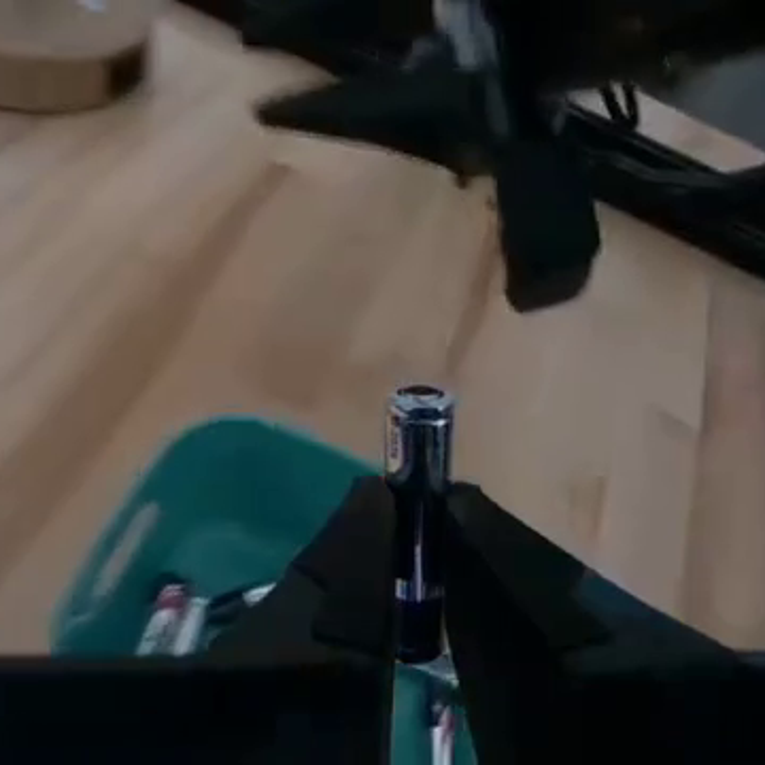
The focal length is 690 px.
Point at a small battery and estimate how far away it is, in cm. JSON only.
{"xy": [421, 404], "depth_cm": 9.7}
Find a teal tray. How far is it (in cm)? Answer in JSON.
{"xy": [239, 496], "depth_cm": 24.9}
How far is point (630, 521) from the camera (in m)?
0.32
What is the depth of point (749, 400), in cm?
38.8
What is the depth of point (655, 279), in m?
0.43
